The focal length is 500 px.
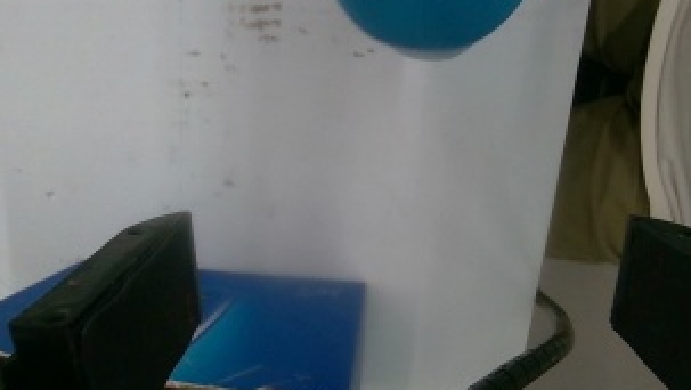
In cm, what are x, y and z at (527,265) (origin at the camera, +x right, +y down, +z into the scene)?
(14.8, 5.7, 39.7)

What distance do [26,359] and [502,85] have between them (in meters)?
0.361

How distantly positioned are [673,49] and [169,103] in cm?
42.5

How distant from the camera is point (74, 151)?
16.18 inches

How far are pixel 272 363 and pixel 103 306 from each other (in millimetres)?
231

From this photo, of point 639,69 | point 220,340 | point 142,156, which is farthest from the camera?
point 639,69

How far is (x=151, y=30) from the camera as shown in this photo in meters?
0.384

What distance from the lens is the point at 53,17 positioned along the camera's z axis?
389 mm

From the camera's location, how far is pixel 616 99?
20.06 inches

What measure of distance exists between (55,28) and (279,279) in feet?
0.864

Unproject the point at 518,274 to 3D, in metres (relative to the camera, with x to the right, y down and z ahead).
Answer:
(0.141, 0.065, 0.399)

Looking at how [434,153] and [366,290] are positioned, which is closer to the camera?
[434,153]

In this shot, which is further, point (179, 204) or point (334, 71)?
point (179, 204)

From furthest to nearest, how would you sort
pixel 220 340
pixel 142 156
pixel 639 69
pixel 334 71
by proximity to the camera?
pixel 639 69 > pixel 142 156 > pixel 334 71 > pixel 220 340

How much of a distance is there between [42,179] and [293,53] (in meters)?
0.238

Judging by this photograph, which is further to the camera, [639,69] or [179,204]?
[639,69]

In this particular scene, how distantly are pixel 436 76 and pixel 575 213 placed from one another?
22.2 centimetres

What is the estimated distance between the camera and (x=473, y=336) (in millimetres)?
413

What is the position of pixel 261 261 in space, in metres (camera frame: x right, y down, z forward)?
(-0.070, 0.055, 0.415)

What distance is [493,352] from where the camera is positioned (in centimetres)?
41.5

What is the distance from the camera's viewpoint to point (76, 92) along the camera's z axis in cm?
40.0

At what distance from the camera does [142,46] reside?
1.271ft

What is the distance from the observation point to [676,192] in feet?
1.396
